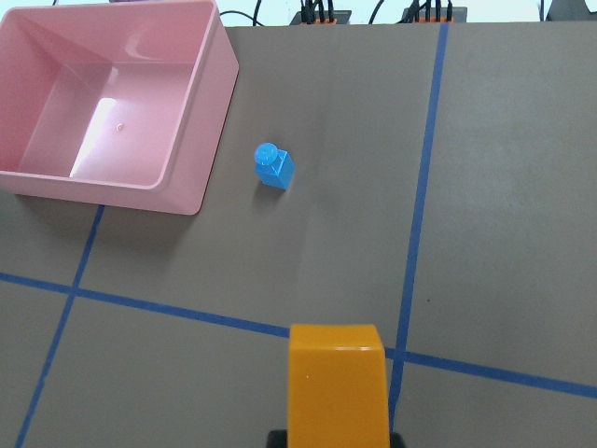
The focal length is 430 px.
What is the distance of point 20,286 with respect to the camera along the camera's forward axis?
1.800 feet

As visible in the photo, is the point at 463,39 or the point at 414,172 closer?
the point at 414,172

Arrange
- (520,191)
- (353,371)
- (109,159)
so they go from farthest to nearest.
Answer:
1. (109,159)
2. (520,191)
3. (353,371)

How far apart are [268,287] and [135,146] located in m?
0.28

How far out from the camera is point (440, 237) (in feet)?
1.47

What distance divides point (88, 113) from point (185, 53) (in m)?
0.17

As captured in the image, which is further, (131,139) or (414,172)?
(131,139)

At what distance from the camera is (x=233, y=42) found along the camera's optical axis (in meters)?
0.60

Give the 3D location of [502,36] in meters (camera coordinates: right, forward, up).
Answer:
(0.241, 0.511, 0.220)

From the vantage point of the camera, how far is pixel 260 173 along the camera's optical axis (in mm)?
484

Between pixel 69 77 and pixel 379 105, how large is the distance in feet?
1.55

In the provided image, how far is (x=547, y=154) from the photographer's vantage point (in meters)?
0.45

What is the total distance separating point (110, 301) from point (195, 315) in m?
0.11

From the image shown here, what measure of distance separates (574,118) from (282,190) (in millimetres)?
326

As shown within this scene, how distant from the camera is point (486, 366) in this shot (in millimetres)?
400

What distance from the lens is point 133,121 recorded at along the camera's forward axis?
0.59 m

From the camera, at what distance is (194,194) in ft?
1.65

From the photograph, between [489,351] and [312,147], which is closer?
[489,351]

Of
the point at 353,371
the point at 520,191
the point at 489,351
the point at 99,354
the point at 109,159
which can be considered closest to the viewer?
the point at 353,371

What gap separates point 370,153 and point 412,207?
0.08m

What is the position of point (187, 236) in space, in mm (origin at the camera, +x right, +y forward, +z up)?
(-135, 518, -17)

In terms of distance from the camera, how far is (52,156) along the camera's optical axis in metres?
0.61

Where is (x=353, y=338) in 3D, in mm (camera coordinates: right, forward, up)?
(18, 143, -38)
